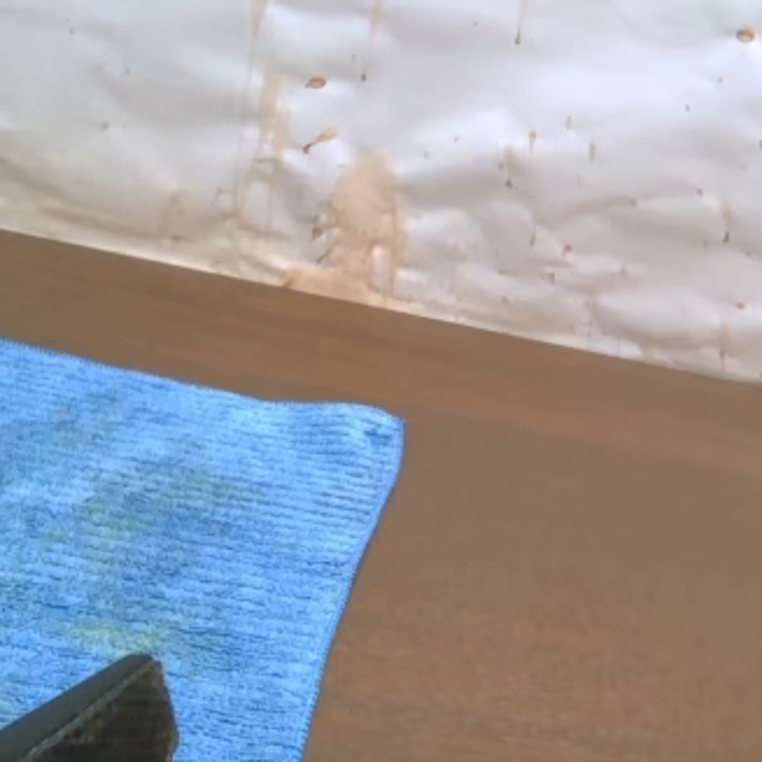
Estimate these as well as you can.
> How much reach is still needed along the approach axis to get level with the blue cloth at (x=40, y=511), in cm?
Estimated 20.7 cm.
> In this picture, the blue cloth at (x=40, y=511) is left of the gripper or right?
Hmm, left.
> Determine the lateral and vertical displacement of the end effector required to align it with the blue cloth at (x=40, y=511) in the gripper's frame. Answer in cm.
Shift 21.8 cm left and 11.7 cm down.
